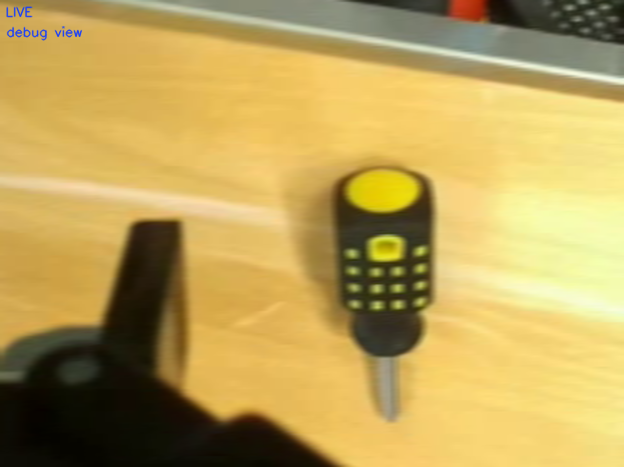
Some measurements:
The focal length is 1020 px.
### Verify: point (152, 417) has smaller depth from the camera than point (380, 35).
Yes

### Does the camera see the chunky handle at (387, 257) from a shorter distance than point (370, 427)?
Yes

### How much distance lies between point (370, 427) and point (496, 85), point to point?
About 14.0 centimetres apart.

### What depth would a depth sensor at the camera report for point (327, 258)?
35.9 centimetres, roughly.

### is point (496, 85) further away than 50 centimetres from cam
No

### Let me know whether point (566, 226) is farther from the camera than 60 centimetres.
No

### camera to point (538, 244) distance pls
The depth is 35.1 centimetres.

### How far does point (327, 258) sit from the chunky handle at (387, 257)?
That's roughly 3.6 centimetres.

